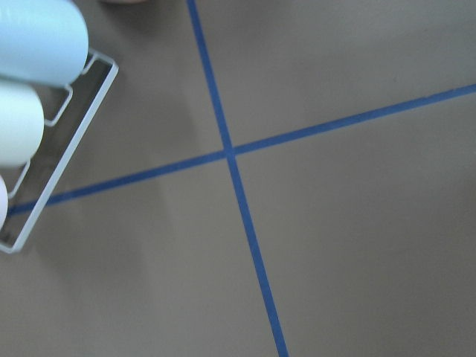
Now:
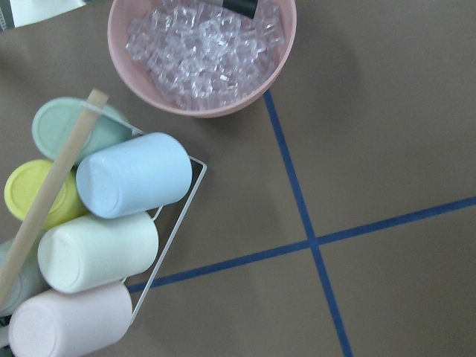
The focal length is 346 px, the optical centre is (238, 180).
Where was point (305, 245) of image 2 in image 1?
[221, 155]
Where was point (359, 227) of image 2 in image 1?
[278, 136]
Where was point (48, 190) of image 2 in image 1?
out of view
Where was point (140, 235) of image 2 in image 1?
[16, 108]
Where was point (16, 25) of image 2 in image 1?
out of view
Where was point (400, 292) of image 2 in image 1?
[318, 202]
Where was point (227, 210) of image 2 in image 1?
[138, 119]
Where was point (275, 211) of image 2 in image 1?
[190, 120]
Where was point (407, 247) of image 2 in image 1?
[325, 156]
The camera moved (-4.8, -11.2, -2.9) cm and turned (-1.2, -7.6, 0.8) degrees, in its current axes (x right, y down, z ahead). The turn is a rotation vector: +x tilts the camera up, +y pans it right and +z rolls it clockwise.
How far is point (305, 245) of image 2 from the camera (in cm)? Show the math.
In image 1: (221, 155)
Lens distortion: small
Without the rotation = (221, 155) rotated by (1.2, 7.6, -0.8) degrees = (267, 148)
Parallax in y = 148 − 245 = -97 px
Pixels from centre = 148 − 180 = -32 px
Depth = (focal length × move down − pixels from centre × move ahead) / parallax = (346 × (-11.2) − (-32) × (-2.9)) / (-97) = (-3875.2 − 92.8) / (-97) = -3968 / (-97) = 40.9 cm
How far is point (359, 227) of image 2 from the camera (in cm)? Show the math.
In image 1: (278, 136)
Lens distortion: small
Without the rotation = (278, 136) rotated by (1.2, 7.6, -0.8) degrees = (325, 127)
Parallax in y = 127 − 227 = -100 px
Pixels from centre = 127 − 180 = -53 px
Depth = (focal length × move down − pixels from centre × move ahead) / parallax = (346 × (-11.2) − (-53) × (-2.9)) / (-100) = (-3875.2 − 153.7) / (-100) = -4028.9 / (-100) = 40.3 cm
